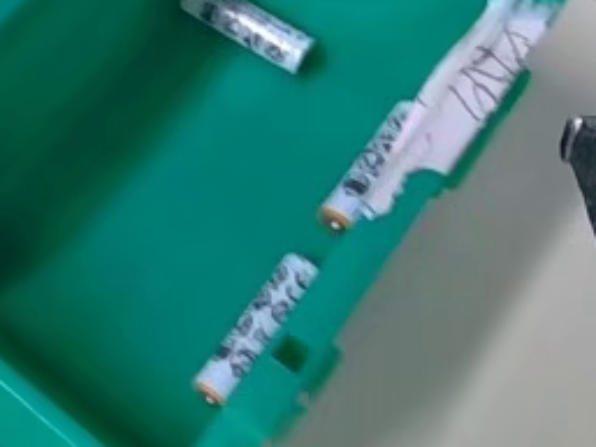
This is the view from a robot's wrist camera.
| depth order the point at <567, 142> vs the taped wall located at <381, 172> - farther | taped wall located at <381, 172> |
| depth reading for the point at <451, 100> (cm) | 23 |
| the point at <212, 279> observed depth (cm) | 27 |
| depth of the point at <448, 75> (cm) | 23 |
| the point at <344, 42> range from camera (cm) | 29 |
